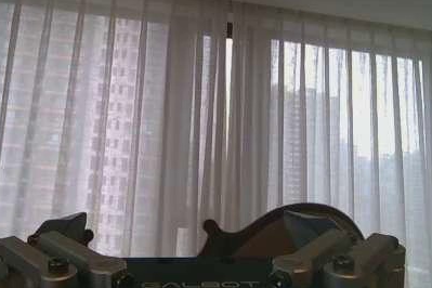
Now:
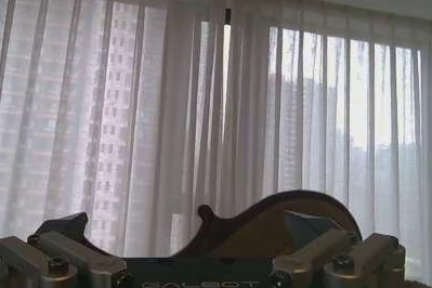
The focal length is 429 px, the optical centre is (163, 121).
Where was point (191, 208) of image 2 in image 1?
[196, 222]
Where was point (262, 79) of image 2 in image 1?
[265, 91]
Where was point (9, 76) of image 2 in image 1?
[13, 91]
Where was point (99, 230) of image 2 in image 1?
[104, 244]
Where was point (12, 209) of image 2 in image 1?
[17, 224]
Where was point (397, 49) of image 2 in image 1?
[399, 59]
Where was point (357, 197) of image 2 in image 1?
[363, 208]
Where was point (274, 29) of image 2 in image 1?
[275, 42]
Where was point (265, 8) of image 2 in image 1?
[266, 21]
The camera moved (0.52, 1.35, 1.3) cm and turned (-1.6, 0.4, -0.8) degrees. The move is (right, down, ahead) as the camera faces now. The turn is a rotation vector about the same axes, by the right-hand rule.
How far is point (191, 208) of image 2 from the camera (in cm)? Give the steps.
Match in image 1: (196, 222)
Lens distortion: small
Corrected for the turn = (196, 222) rotated by (1.6, -0.4, 0.8) degrees = (191, 210)
Disparity in y = 210 - 208 = 2 px, too small to triangulate
Estimated depth: about 253.1 cm
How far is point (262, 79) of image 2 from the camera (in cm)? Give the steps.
Match in image 1: (265, 91)
Lens distortion: small
Corrected for the turn = (265, 91) rotated by (1.6, -0.4, 0.8) degrees = (263, 80)
Disparity in x = 263 - 262 = 1 px, too small to triangulate
Estimated depth: about 278.7 cm
